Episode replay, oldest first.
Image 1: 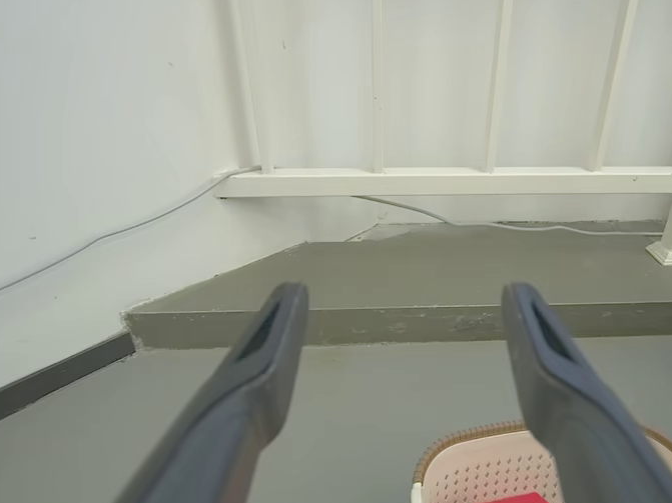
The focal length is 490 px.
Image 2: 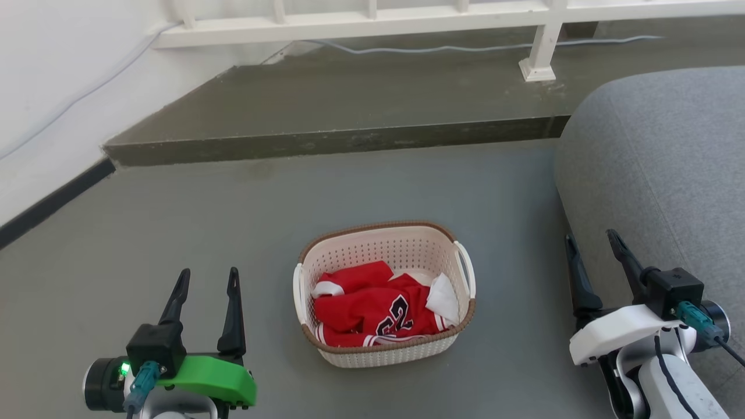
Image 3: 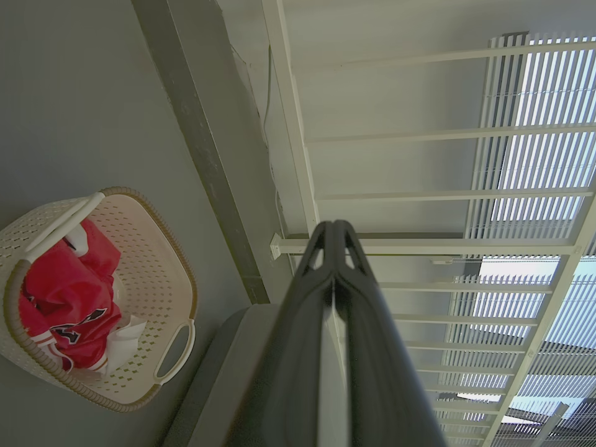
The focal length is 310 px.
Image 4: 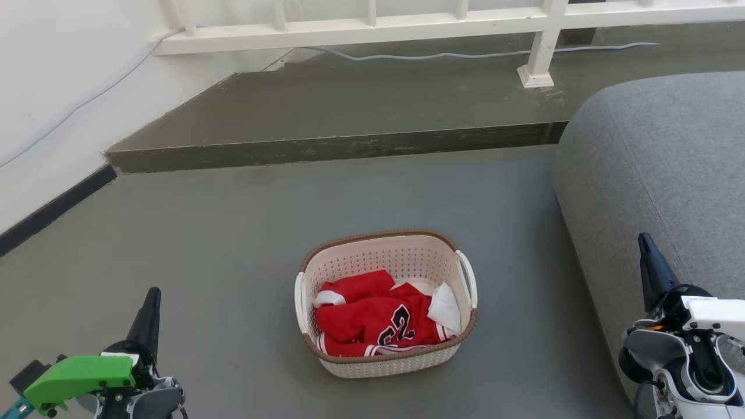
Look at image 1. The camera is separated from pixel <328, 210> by one hundred seven centimetres.
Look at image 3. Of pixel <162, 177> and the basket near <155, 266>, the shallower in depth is the basket near <155, 266>.
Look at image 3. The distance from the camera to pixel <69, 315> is thirty-nine centimetres.
